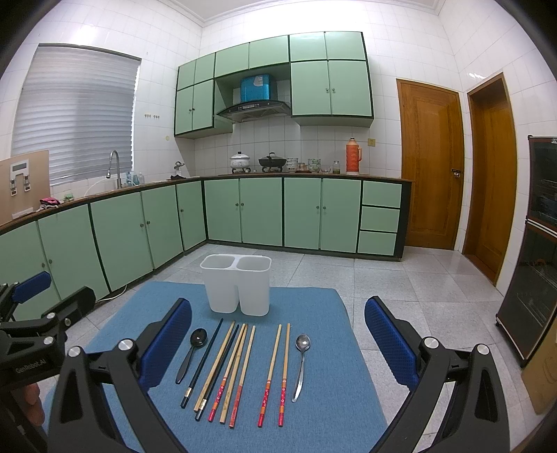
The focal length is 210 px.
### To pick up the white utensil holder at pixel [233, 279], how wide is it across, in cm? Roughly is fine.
It measures about 14 cm.

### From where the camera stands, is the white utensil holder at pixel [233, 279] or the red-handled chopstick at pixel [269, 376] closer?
The nearer one is the red-handled chopstick.

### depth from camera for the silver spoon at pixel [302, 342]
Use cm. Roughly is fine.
I'd say 37 cm.

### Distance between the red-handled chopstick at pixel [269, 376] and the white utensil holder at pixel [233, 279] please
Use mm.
Straight line: 209 mm.

